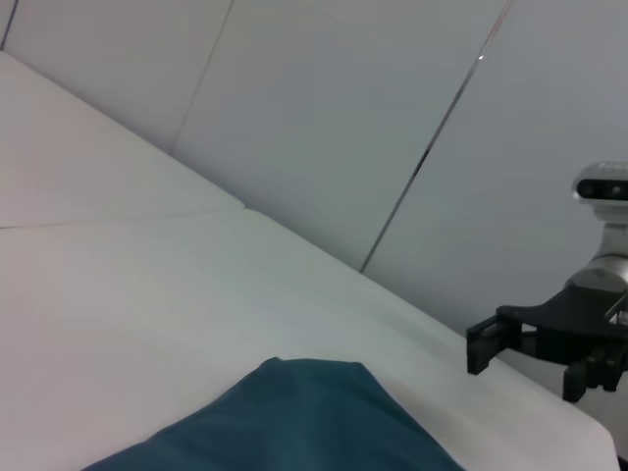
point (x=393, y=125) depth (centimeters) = 89.1
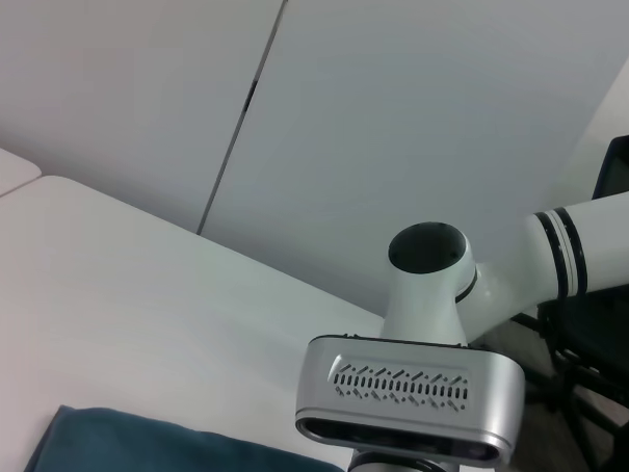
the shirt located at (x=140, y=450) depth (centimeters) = 46.3
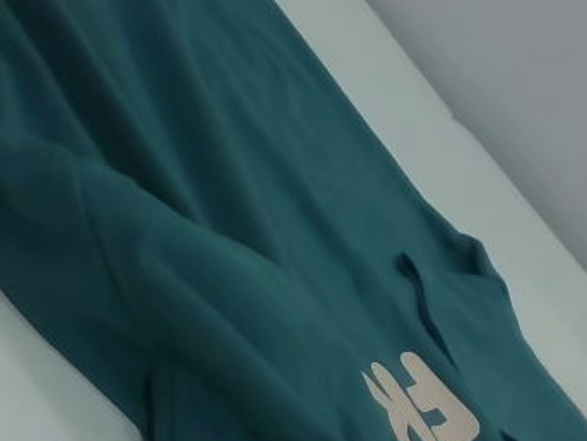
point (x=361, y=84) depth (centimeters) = 79.3
